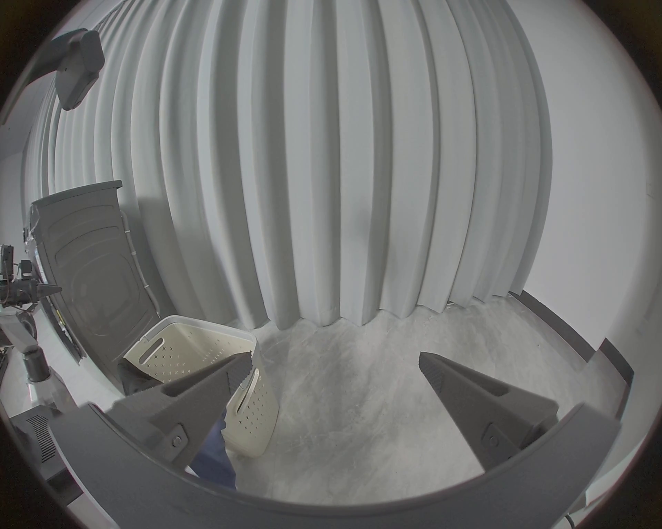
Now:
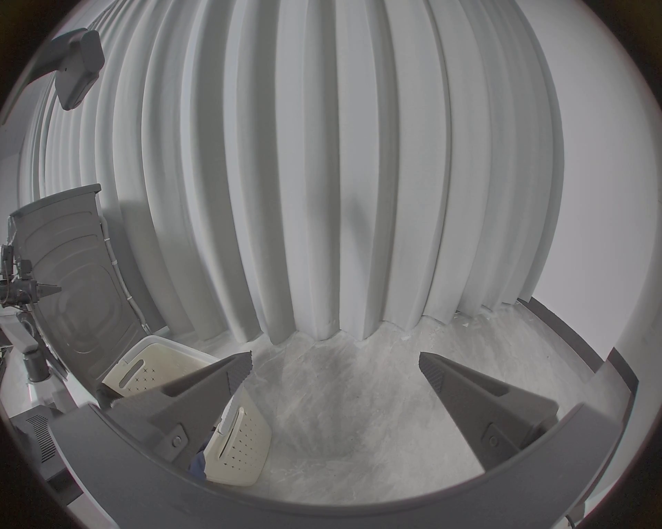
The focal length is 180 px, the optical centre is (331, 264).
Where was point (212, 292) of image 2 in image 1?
[224, 281]
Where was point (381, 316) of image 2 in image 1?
[378, 305]
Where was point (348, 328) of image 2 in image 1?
[348, 315]
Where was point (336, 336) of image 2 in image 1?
[337, 323]
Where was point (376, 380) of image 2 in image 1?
[373, 360]
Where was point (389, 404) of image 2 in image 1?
[386, 381]
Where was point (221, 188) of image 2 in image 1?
[236, 187]
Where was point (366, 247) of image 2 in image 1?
[363, 239]
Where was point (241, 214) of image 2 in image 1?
[254, 210]
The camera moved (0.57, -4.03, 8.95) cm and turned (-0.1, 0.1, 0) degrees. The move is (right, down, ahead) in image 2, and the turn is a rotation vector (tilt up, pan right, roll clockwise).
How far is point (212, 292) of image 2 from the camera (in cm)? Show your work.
Same point in image 1: (224, 281)
Lens distortion: too large to triangulate
Estimated depth ≈ 71.6 cm
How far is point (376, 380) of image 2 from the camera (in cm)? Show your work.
Same point in image 1: (373, 360)
Lens distortion: too large to triangulate
Estimated depth ≈ 61.4 cm
